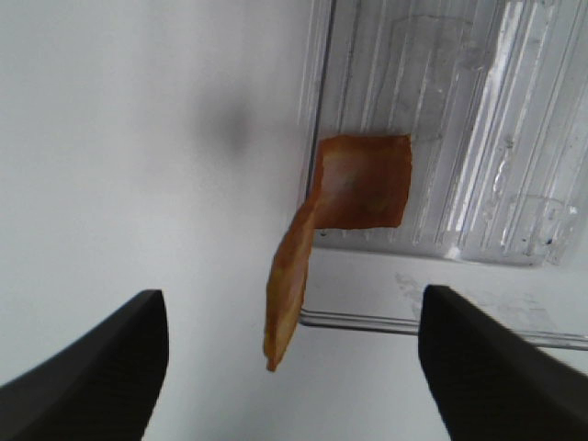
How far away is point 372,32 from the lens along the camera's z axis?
18.2 cm

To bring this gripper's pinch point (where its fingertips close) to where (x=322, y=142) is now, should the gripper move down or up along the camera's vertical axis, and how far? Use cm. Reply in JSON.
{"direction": "up", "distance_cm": 5.6}

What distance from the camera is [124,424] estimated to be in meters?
0.09

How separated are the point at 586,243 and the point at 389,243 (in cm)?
9.6

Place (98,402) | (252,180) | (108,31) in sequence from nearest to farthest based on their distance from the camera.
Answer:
1. (98,402)
2. (108,31)
3. (252,180)

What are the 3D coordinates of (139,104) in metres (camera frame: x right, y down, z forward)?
(-0.063, -0.040, 0.188)

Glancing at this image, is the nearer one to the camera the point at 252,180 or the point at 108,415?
the point at 108,415

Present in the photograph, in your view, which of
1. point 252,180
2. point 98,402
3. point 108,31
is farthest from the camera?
point 252,180

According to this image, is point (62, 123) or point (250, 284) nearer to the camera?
point (62, 123)

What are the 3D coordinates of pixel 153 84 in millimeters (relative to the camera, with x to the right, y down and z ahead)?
(-57, -47, 186)

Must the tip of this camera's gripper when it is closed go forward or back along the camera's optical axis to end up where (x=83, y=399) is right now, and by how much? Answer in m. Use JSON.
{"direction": "back", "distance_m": 0.046}

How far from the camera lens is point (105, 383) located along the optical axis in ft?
0.27

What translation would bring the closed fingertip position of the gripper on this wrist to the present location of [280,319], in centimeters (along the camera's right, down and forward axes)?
(-0.3, 0.1, 0.4)

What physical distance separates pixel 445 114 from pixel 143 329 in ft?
0.49

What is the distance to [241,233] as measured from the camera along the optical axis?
0.21m

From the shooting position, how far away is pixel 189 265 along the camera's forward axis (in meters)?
0.22

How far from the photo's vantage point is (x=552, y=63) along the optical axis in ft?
0.62

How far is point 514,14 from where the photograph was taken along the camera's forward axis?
0.18 meters

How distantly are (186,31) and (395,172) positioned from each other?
0.10 metres

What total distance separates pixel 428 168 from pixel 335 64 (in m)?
0.06

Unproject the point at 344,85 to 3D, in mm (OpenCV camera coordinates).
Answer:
(22, -48, 188)

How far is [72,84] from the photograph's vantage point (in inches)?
7.26

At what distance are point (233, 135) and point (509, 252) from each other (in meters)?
0.14

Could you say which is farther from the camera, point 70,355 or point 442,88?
point 442,88

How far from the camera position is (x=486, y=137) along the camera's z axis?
0.20m

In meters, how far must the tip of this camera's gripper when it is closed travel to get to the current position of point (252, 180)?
0.09

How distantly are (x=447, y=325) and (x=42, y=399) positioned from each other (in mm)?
81
